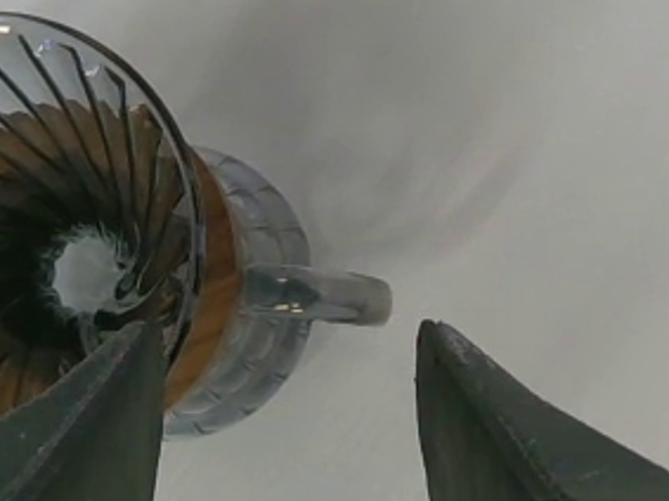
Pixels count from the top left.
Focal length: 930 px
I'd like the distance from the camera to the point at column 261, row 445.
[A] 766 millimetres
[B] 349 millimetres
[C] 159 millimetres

B

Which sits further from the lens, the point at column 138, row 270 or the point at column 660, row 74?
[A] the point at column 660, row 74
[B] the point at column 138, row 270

A

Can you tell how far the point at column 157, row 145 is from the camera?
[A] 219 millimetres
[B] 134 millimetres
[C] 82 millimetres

A

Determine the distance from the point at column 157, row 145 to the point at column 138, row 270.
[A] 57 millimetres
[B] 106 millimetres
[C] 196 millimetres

A

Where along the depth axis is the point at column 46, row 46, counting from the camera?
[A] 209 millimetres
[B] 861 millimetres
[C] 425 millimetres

A

